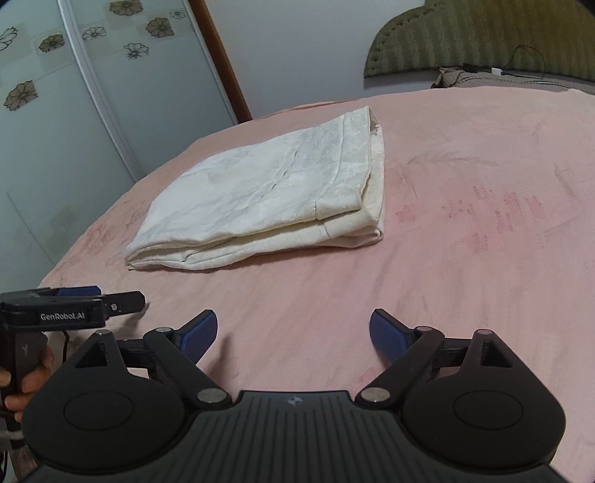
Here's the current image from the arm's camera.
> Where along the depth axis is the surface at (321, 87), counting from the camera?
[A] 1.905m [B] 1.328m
[B] 1.328m
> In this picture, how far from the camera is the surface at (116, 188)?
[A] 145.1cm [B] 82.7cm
[B] 82.7cm
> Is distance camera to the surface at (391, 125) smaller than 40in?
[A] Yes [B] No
[A] Yes
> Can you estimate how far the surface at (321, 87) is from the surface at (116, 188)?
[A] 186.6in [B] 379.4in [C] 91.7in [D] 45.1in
[D] 45.1in
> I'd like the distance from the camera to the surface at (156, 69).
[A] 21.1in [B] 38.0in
[B] 38.0in
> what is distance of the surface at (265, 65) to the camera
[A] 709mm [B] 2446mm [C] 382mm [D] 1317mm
[D] 1317mm
